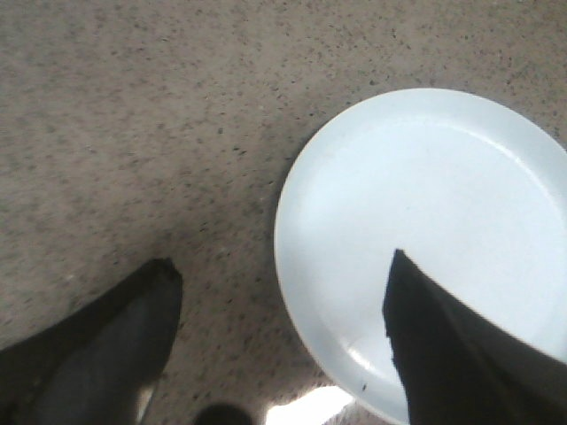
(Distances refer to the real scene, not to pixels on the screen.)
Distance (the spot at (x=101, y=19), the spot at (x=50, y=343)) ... 24.1 cm
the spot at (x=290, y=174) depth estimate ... 23.1 cm
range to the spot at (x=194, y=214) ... 23.7 cm
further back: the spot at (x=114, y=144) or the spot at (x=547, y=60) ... The spot at (x=547, y=60)
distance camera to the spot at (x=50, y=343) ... 7.4 cm
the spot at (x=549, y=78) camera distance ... 28.8 cm
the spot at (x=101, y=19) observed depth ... 26.4 cm
